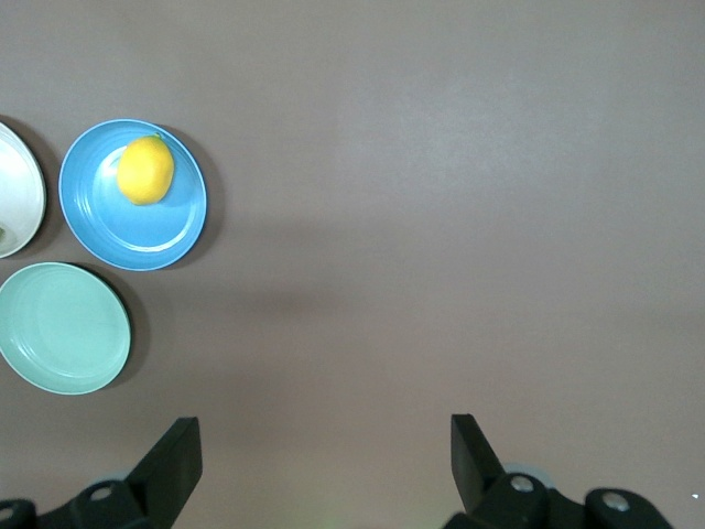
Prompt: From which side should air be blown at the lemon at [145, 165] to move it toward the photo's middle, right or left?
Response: left

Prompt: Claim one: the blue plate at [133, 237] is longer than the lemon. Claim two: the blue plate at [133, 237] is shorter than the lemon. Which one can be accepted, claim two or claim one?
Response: claim one

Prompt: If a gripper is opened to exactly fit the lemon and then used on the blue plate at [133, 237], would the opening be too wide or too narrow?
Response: too narrow

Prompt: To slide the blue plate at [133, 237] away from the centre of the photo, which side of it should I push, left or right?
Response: right

